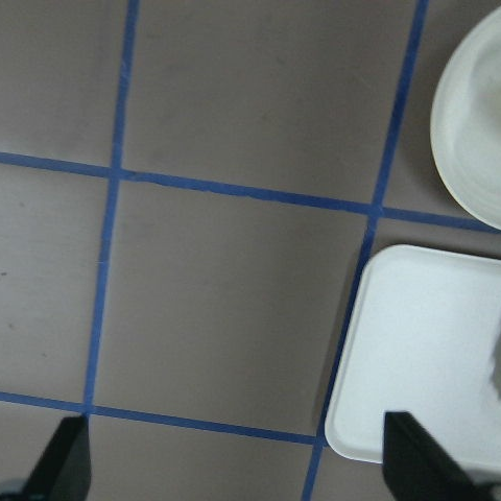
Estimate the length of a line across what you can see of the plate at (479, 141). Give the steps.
Physical size ≈ 15.7 cm
Edge pixels: (479, 23), (479, 219)
Apparent size = 219 - 23 = 196 px
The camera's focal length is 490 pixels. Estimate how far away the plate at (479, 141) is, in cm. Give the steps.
Depth = focal length × physical size / apparent size = 490 × 15.7 / 196 = 39.2 cm
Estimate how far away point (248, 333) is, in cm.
46.9
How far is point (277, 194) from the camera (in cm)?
43.7
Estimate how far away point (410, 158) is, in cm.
42.7
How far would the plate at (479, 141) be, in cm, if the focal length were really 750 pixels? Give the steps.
Depth = focal length × physical size / apparent size = 750 × 15.7 / 196 = 60.1 cm
